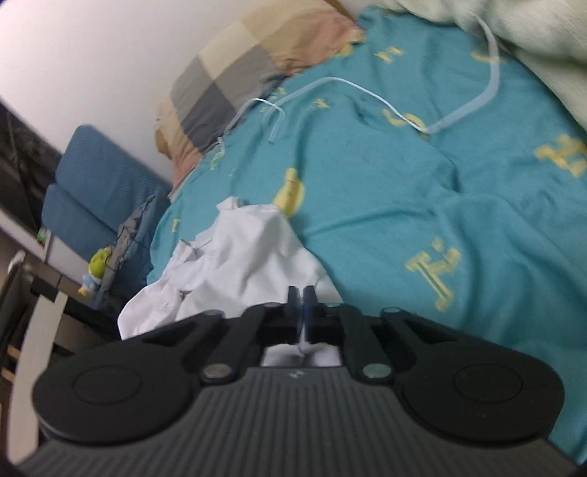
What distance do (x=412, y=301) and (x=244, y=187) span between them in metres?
0.318

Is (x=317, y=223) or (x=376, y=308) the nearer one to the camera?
(x=376, y=308)

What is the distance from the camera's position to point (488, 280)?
134mm

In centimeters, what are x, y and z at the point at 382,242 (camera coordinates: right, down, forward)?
(6.5, 1.3, 20.2)

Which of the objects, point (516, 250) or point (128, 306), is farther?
point (128, 306)

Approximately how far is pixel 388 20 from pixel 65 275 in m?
2.244

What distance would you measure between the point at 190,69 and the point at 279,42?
1.066ft

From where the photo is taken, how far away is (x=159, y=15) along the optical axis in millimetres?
696

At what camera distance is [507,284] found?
4.91 inches

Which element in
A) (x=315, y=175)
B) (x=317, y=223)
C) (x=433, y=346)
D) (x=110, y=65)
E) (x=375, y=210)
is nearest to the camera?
(x=433, y=346)

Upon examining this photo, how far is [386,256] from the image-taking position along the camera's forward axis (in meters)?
0.193

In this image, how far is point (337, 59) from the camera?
51.2cm

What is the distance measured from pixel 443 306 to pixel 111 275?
3.420ft

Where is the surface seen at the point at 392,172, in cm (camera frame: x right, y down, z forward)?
(8.7, -4.9, 23.8)

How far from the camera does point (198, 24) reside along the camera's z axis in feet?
2.488

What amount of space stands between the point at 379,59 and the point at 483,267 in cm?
40.1

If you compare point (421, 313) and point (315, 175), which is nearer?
point (421, 313)

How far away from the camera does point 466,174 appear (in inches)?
7.39

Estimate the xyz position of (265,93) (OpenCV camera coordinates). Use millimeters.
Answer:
(-82, -332, 627)

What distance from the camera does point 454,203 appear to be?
0.172 meters

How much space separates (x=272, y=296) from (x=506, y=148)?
213 mm

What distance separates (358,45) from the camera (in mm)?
491

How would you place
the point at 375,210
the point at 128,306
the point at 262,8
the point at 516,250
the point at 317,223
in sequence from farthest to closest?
the point at 262,8
the point at 128,306
the point at 317,223
the point at 375,210
the point at 516,250
